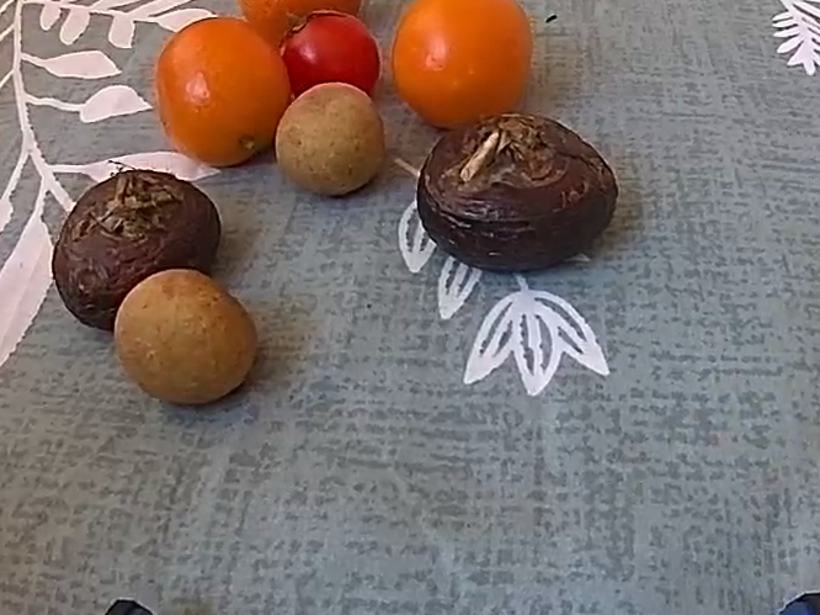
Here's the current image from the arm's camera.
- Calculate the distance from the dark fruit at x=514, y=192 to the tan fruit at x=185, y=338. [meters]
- 0.068 metres
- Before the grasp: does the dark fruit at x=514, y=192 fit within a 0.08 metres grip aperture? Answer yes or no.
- Yes
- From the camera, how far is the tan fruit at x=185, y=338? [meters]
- 0.127 metres
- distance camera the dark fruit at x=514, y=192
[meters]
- 0.144 metres
